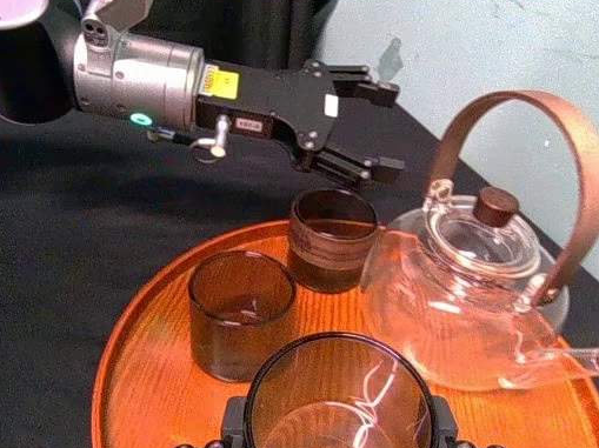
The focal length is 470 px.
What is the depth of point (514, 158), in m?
0.541
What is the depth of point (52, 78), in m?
0.296
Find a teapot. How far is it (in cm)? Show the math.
Position in the image: (463, 289)
Edges: (483, 97), (487, 390)
Apparent size = sqrt((487 - 483)^2 + (390 - 97)^2) = 293 px
True size ≈ 18.5 cm
Depth = focal length * true size / apparent size = 470 * 18.5 / 293 = 29.7 cm
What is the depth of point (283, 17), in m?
0.916
